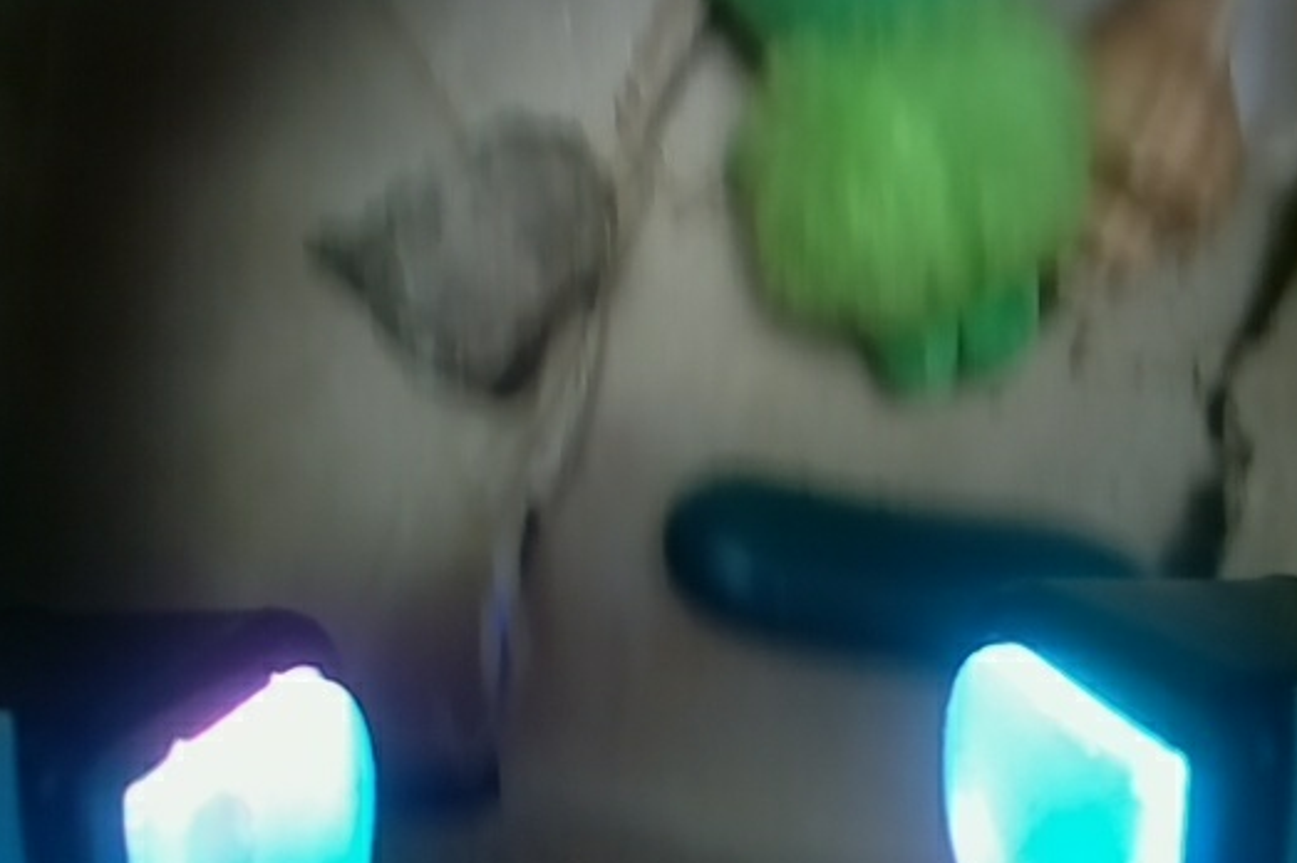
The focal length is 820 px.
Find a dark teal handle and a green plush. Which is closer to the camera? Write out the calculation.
Dark teal handle: pixel (884, 549), depth ~ 11.1 cm
Green plush: pixel (898, 142), depth ~ 8.8 cm
Comparison: 8.8 < 11.1
Closer: green plush
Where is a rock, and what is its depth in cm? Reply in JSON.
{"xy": [477, 249], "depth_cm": 9.1}
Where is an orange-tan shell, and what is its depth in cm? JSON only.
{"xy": [1179, 68], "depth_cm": 9.4}
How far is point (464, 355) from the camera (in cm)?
9.3
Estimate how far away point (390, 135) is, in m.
0.115
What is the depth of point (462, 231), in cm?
9.1
